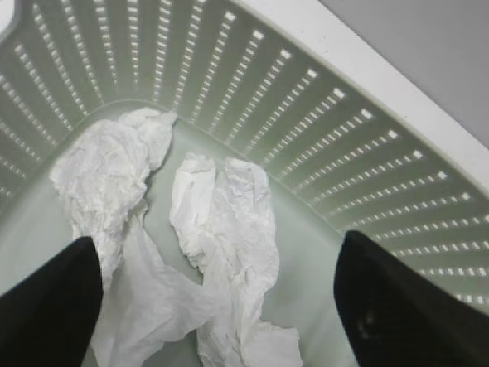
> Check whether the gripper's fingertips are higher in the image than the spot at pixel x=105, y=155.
no
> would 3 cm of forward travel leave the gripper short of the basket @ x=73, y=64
yes
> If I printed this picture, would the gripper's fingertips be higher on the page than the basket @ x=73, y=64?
no
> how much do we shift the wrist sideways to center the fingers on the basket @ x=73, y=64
5.8 cm to the left
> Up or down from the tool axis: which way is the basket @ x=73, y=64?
up
